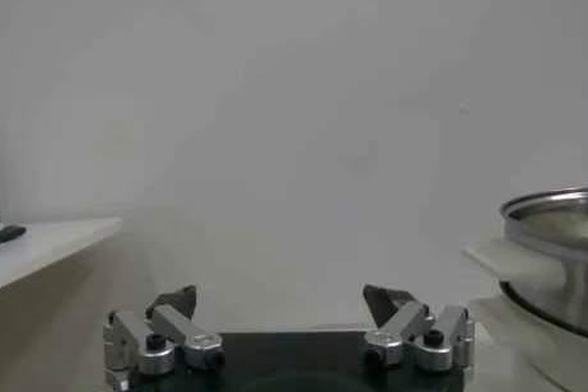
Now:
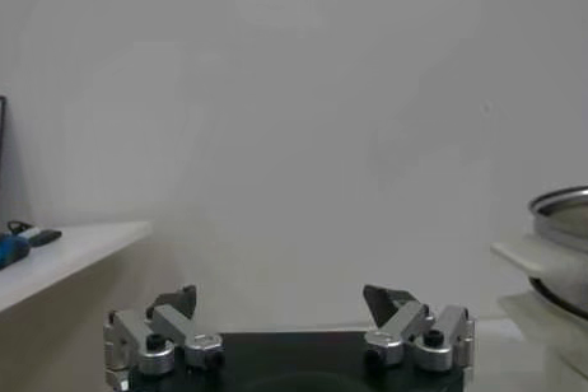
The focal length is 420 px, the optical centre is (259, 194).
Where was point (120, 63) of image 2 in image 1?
[93, 55]
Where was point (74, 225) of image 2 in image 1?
[39, 222]
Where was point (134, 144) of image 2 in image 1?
[106, 139]
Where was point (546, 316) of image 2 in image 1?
[514, 320]
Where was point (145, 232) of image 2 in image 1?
[115, 230]
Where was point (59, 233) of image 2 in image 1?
[23, 229]
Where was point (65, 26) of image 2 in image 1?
[36, 14]
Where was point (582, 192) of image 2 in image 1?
[551, 198]
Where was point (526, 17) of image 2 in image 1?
[501, 23]
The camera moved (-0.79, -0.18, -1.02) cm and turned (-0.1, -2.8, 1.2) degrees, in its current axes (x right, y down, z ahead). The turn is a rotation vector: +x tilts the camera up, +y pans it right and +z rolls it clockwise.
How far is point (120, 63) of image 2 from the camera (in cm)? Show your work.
Match in image 1: (93, 55)
Lens distortion: small
Corrected for the turn = (93, 55) rotated by (0.1, 2.8, -1.2) degrees = (113, 60)
Parallax in x = 113 - 120 = -7 px, too small to triangulate
Estimated depth ≈ 68.5 cm
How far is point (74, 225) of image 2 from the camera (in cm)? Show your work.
Match in image 1: (39, 222)
Lens distortion: small
Corrected for the turn = (39, 222) rotated by (0.1, 2.8, -1.2) degrees = (65, 225)
Parallax in x = 65 - 74 = -9 px, too small to triangulate
Estimated depth ≈ 70.5 cm
